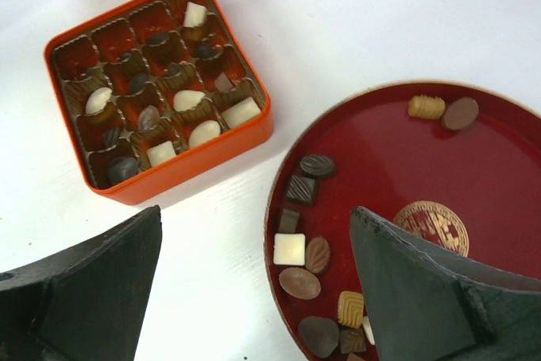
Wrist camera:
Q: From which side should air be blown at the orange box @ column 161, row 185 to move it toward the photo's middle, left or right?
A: Left.
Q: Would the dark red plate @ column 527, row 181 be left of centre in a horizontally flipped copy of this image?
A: Yes.
